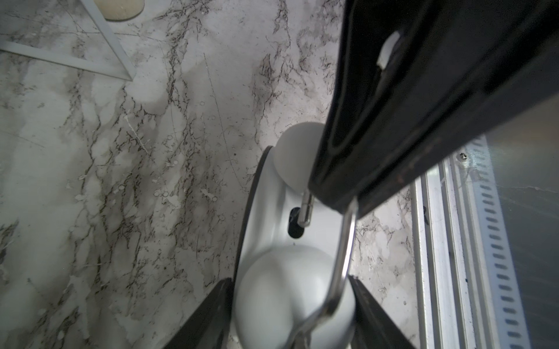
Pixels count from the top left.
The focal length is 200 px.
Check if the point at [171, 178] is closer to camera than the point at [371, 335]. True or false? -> False
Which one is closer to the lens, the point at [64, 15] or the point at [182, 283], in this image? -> The point at [182, 283], I think.
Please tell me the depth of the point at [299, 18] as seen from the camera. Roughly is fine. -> 301 mm.
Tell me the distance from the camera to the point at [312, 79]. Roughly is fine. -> I'd say 269 mm.
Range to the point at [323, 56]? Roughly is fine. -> About 287 mm.
